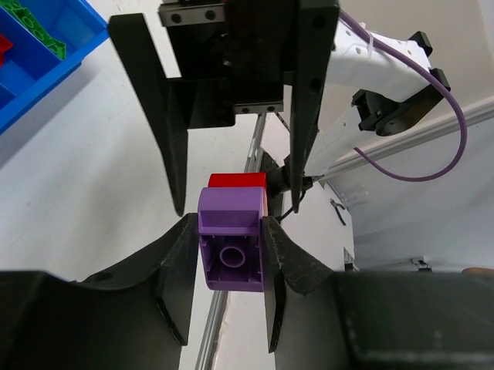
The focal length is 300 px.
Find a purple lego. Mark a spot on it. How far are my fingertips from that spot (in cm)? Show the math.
Where the fingertips would meet: pixel (230, 222), depth ≈ 14.9 cm
Purple lego: pixel (230, 250), depth ≈ 16.3 cm
Ahead = object depth - fingertip depth = 16.3 - 14.9 = 1.4 cm
Right of the fingertips ≈ 0.0 cm
Down from the fingertips ≈ 1.7 cm
Distance = √(ahead² + right² + down²) = √(1.4² + 0.0² + 1.7²) = 2.2 cm
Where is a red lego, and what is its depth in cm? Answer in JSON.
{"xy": [238, 180], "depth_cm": 16.9}
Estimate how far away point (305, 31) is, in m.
0.16
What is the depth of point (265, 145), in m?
0.85
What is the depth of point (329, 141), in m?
0.56
